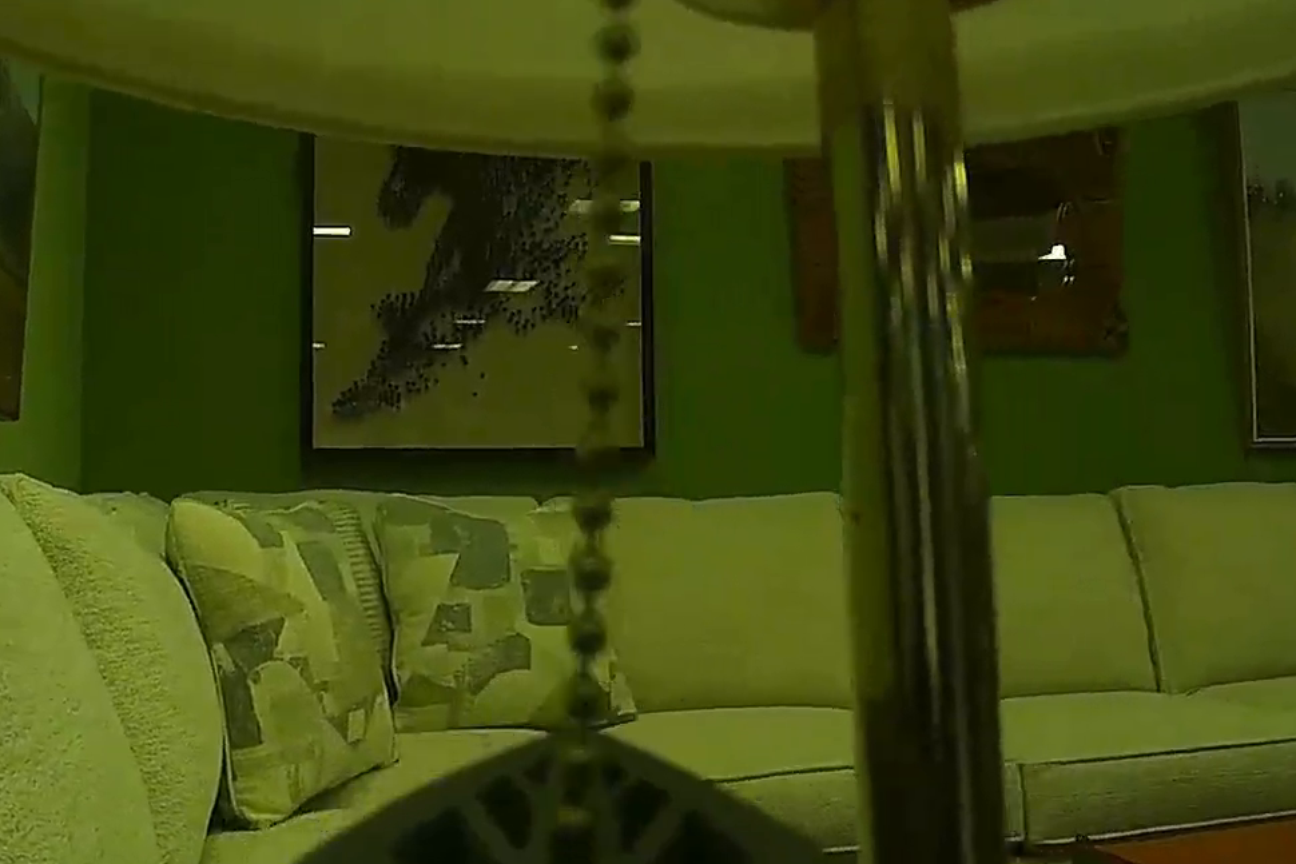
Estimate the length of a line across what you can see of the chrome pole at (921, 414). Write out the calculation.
Actual span ≈ 1.1 cm
Edge pixels: (844, 419), (974, 411)
Apparent span = √((974 − 844)² + (419 − 411)²) = 130 px
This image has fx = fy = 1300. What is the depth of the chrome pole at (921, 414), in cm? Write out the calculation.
Distance = focal length × actual span ÷ apparent span = 1300 × 1.1 ÷ 130 = 11.0 cm
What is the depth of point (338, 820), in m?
1.68
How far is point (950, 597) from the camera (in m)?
0.10
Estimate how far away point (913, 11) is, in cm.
10.8
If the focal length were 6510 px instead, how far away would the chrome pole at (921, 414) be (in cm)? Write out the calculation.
Distance = focal length × actual span ÷ apparent span = 6510 × 1.1 ÷ 130 = 55.1 cm
